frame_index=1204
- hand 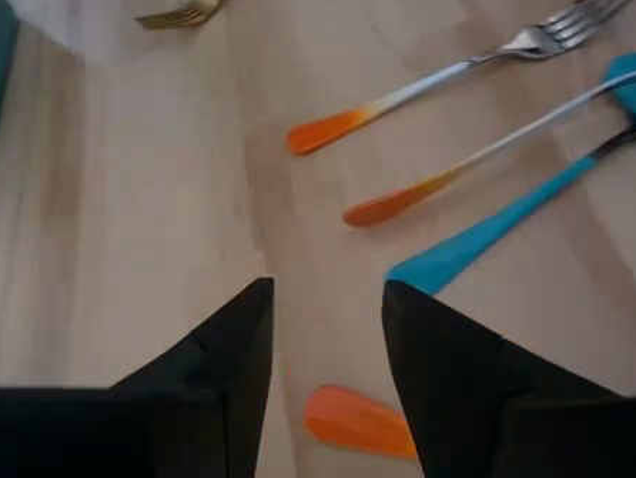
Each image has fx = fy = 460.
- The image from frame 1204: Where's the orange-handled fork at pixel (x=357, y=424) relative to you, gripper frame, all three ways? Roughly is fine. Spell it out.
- One centimetre right, then eight centimetres down, then four centimetres forward.
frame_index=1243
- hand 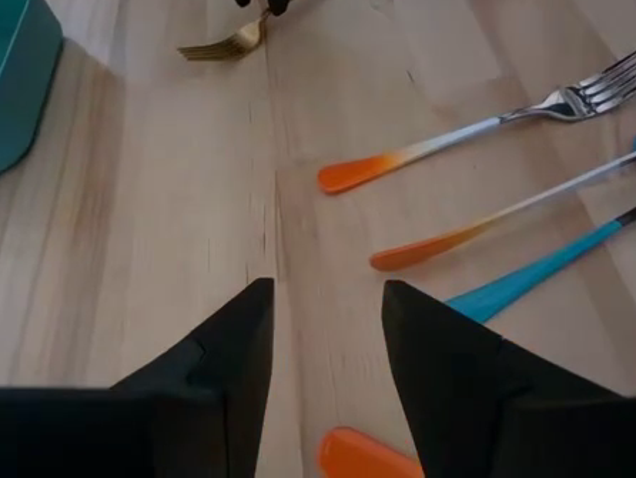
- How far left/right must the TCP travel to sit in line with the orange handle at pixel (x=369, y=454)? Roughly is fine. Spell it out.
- Two centimetres right.
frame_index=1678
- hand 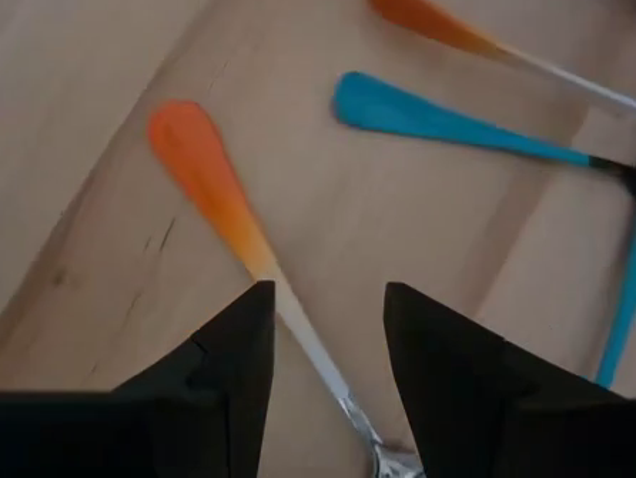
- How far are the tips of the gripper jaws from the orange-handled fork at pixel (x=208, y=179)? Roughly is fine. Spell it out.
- Seven centimetres.
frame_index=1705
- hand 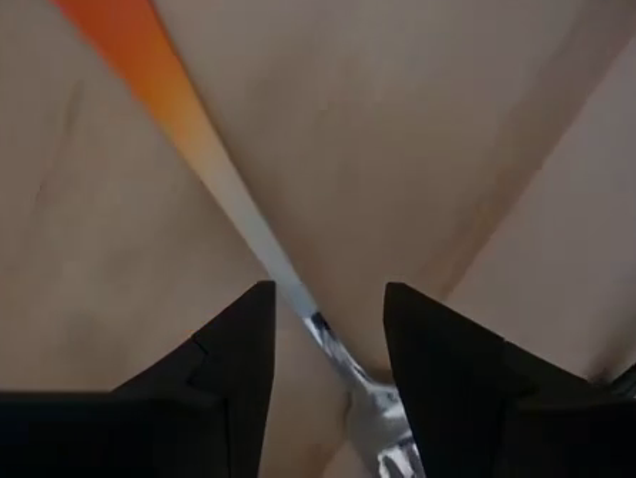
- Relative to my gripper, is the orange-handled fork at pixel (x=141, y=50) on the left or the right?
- Left.
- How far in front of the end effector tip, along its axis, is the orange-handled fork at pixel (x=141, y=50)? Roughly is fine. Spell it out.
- Two centimetres.
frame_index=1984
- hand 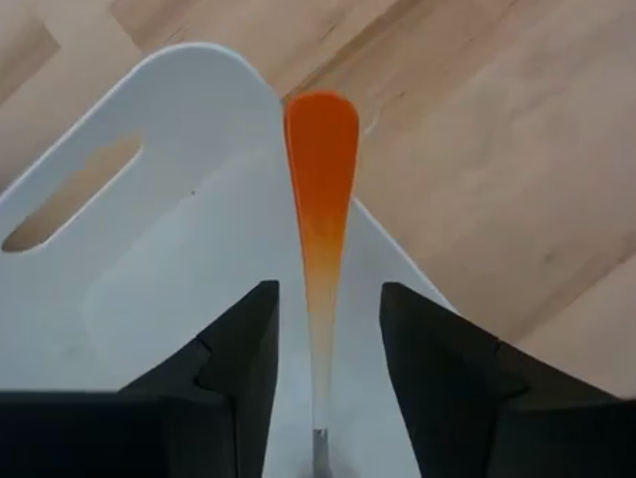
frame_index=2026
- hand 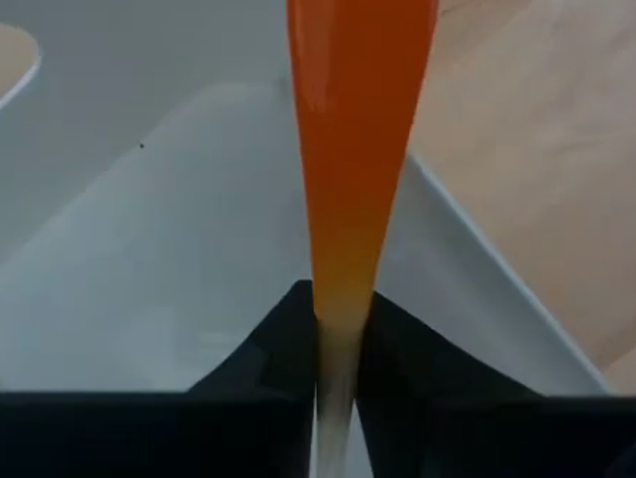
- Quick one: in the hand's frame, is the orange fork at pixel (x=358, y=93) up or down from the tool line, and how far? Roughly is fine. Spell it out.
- Five centimetres up.
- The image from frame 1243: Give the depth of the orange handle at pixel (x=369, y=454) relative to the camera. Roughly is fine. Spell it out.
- Eighteen centimetres.
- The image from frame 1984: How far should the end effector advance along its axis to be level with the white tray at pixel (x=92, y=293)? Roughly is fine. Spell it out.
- Nine centimetres.
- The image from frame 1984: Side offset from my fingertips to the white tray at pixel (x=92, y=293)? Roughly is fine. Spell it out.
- Ten centimetres left.
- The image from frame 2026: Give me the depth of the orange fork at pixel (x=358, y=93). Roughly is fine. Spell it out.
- Seven centimetres.
